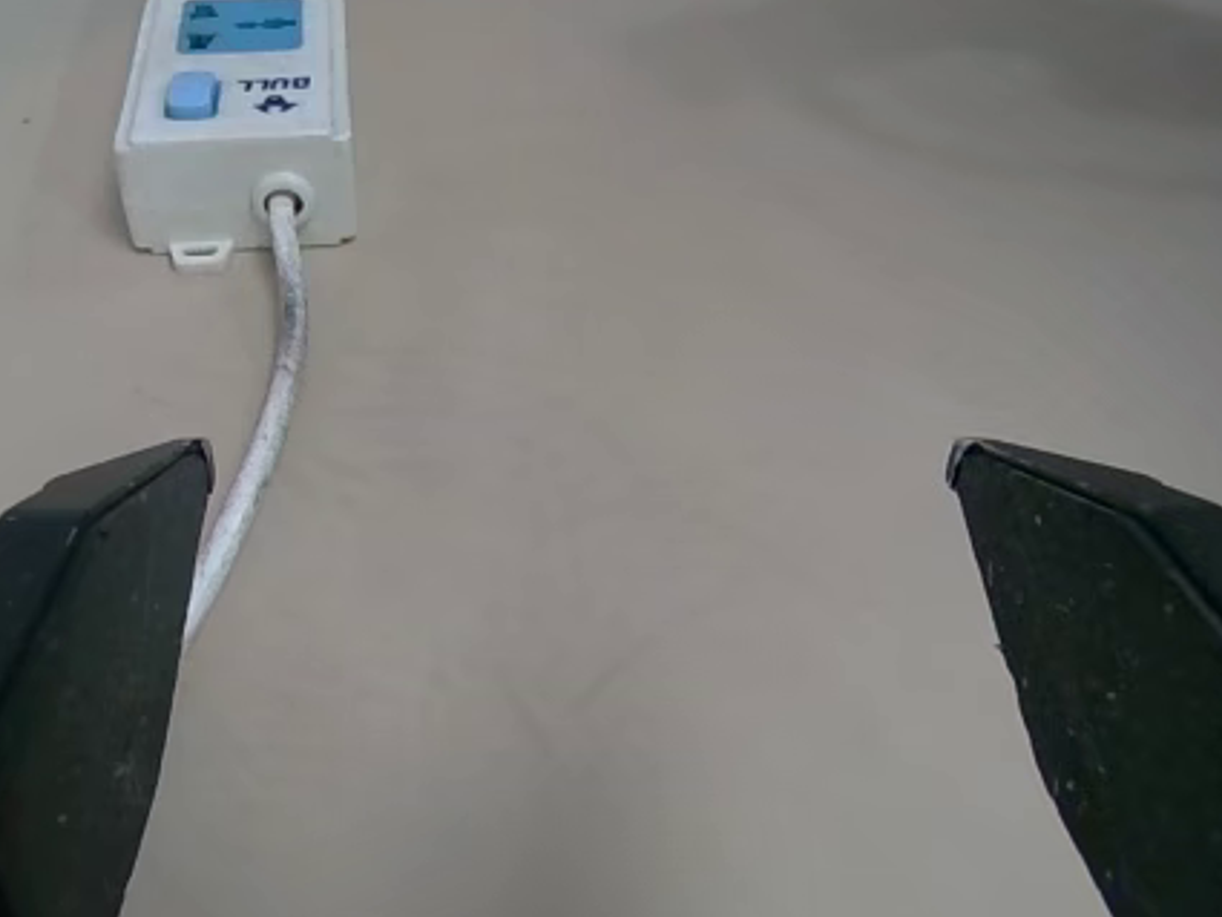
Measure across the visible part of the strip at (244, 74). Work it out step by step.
Real size ≈ 5.2 cm
Edges: (131, 81), (346, 68)
Size in the image = √((346 − 131)² + (81 − 68)²) = 215 px
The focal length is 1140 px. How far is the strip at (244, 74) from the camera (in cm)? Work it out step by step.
Depth = focal length × real size / size in the image = 1140 × 5.2 / 215 = 27.6 cm
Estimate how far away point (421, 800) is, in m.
0.176
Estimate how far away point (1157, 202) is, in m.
0.302
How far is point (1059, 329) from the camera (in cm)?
26.5
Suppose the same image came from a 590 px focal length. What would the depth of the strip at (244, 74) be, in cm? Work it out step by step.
Depth = focal length × real size / size in the image = 590 × 5.2 / 215 = 14.3 cm
